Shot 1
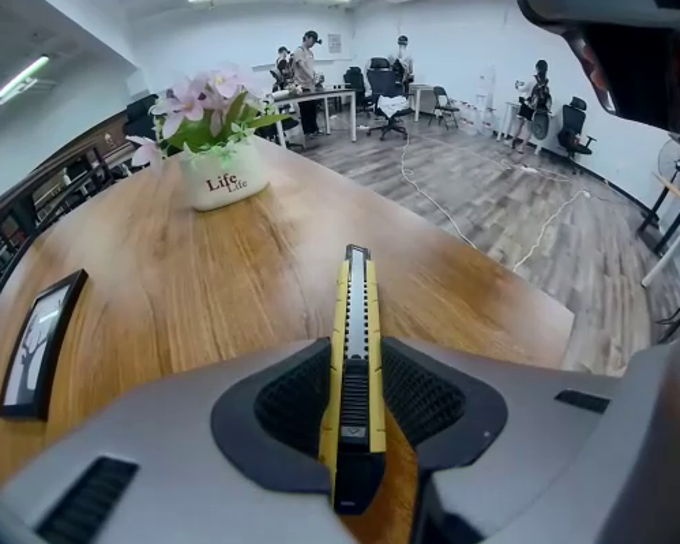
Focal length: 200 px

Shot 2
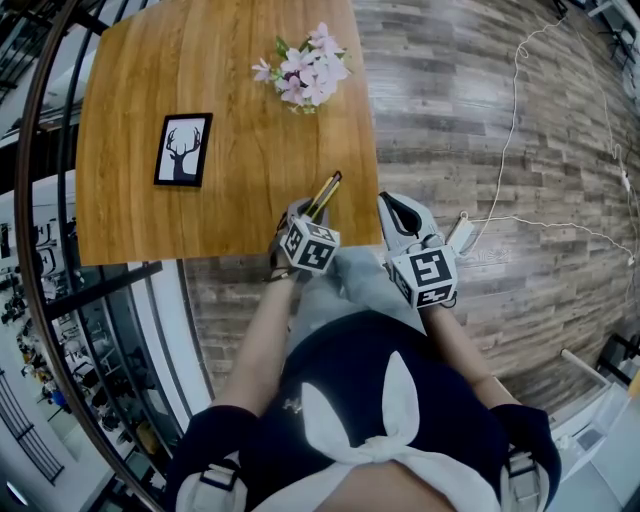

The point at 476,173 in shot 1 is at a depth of 1.9m.
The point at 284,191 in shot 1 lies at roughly 0.3m from the camera.
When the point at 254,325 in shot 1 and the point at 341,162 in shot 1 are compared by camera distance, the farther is the point at 341,162 in shot 1.
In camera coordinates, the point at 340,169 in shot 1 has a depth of 2.1m.
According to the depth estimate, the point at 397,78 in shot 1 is 2.3m from the camera.
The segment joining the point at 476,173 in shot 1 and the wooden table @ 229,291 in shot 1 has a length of 2.6m.
